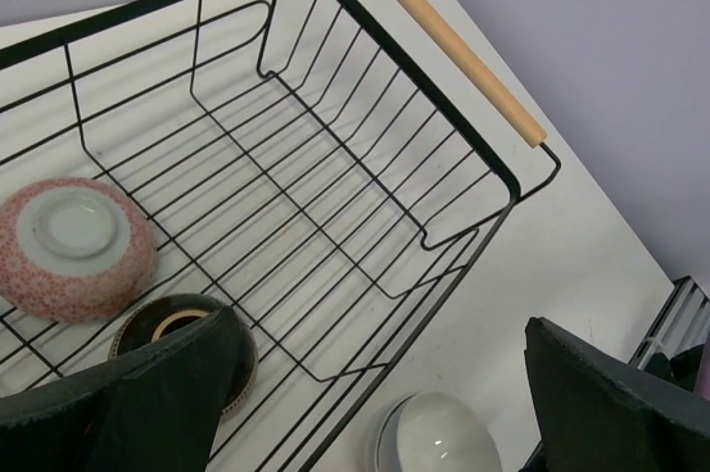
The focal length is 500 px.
The rack located at [317, 191] doesn't move. Which way, right or left, does the bowl located at [75, 253] need to travel in the image to reach it?
A: left
B: right
B
Which is it for the bowl located at [75, 253] to reach the rack located at [317, 191]: farther from the camera, or closer to it?
A: farther
B: closer
A
